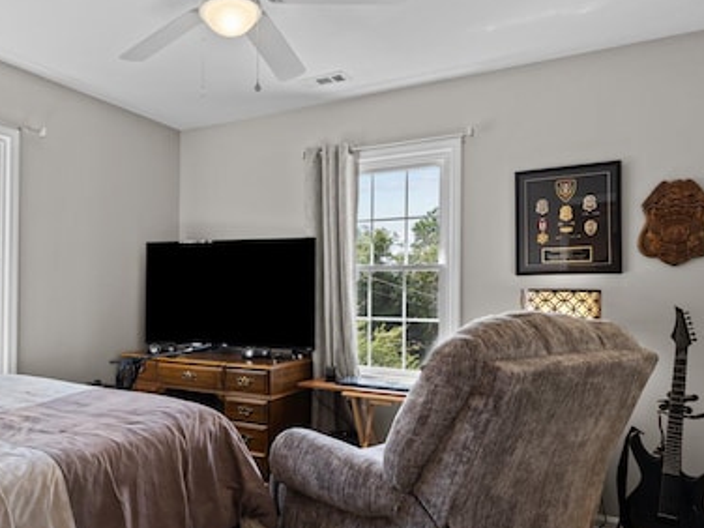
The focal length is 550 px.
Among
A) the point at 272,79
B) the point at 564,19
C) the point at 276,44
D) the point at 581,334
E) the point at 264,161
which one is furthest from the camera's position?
the point at 264,161

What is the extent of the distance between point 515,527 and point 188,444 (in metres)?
1.14

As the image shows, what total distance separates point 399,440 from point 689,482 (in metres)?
1.56

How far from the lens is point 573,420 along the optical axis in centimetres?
184

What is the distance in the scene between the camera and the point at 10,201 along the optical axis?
3.04 m

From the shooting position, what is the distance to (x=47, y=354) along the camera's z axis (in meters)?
3.24

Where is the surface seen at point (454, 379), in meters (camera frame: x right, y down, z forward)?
(0.28, 0.33, 1.60)

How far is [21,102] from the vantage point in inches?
124

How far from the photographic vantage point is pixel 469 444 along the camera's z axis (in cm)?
162

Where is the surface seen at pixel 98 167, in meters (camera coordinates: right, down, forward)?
(-1.79, -0.68, 3.70)

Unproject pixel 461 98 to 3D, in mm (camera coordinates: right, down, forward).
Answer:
(654, -1023, 3640)

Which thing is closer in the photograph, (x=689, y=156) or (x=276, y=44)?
(x=276, y=44)

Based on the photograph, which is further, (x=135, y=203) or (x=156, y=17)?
(x=135, y=203)

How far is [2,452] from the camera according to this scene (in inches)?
56.8

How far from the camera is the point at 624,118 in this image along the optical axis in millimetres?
3272

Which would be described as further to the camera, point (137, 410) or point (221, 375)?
point (221, 375)

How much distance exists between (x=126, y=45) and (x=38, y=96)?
0.77 m

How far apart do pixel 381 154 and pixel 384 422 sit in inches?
70.4

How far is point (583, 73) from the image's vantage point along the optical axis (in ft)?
11.1

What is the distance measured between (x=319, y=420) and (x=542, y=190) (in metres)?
1.98

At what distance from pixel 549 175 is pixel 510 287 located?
0.67 m

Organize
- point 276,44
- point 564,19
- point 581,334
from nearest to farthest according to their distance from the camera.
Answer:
1. point 581,334
2. point 276,44
3. point 564,19

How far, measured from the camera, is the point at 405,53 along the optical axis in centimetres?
327
